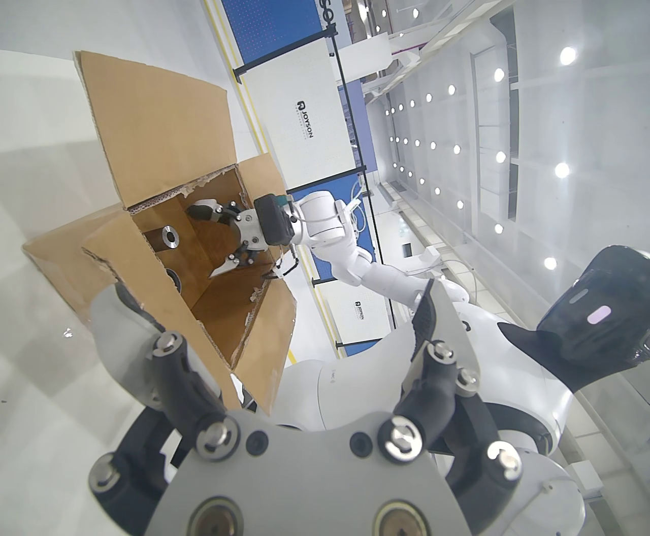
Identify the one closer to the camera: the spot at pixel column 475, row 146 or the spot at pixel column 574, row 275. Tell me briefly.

The spot at pixel column 574, row 275, it seems.

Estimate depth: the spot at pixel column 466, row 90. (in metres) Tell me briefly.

I'd say 4.74 meters.

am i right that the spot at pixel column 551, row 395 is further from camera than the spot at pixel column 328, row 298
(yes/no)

no

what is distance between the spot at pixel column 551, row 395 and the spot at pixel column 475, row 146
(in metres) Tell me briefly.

Best guess: 6.32 meters.

